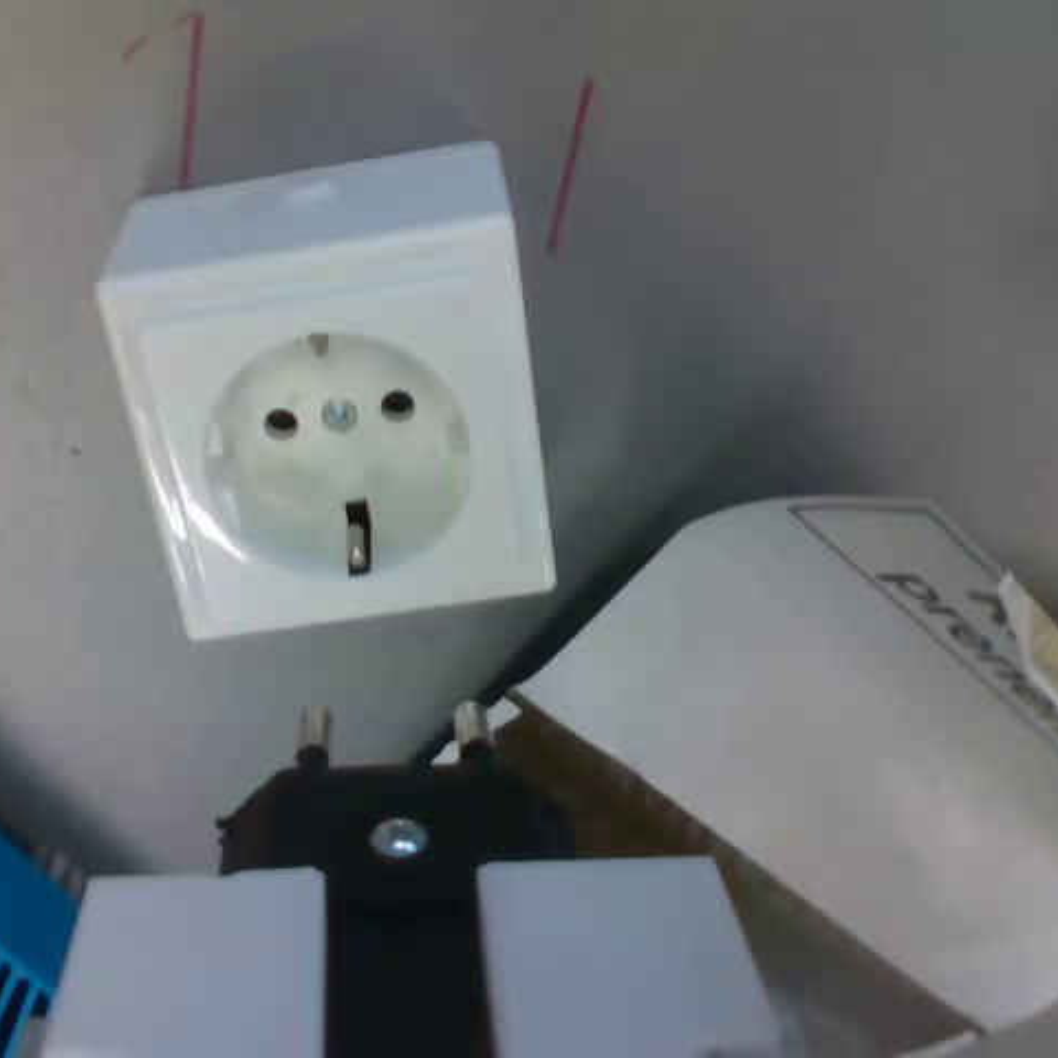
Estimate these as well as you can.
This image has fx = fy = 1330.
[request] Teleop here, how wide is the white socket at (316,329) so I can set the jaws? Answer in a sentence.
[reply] Side to side, the width of the white socket at (316,329) is about 5.8 cm.
